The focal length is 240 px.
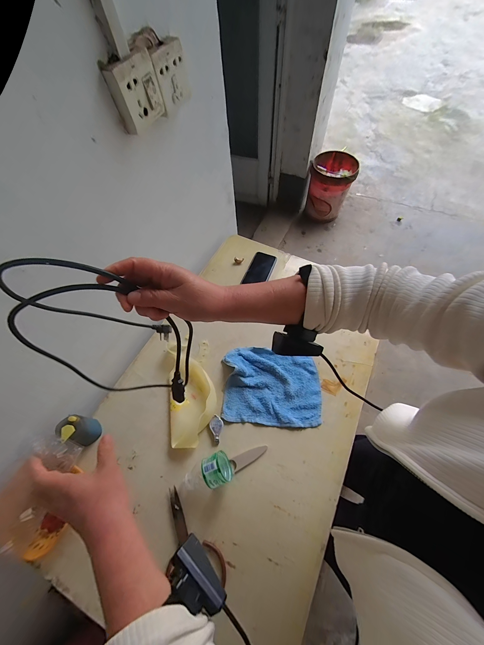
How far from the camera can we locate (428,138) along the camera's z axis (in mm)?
1862

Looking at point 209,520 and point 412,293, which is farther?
point 209,520

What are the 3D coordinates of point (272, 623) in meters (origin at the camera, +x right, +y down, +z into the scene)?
(0.056, 0.552, 0.439)

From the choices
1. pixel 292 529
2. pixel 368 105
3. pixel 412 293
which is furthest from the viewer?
pixel 368 105

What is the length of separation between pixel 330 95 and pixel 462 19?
1058 millimetres

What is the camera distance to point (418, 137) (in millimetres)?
1885

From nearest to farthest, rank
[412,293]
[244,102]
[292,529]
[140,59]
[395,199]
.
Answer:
[412,293], [140,59], [292,529], [244,102], [395,199]

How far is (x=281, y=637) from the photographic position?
43.1 cm

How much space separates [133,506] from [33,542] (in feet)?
0.610

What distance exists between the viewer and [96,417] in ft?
1.967

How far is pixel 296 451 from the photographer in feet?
1.870

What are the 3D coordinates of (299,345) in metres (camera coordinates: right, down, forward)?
(0.082, 0.033, 0.344)

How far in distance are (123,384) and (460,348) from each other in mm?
679

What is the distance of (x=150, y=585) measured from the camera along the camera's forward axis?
242mm

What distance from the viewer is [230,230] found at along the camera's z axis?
2.962ft

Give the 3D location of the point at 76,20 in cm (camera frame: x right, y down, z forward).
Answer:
(-21.7, -39.8, 31.5)

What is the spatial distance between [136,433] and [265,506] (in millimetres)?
341

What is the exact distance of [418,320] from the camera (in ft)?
0.857

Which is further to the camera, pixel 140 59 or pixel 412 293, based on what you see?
pixel 140 59

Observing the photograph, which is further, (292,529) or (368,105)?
(368,105)

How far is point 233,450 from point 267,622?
285mm

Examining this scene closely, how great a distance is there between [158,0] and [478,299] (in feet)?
2.239

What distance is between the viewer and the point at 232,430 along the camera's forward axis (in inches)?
23.11
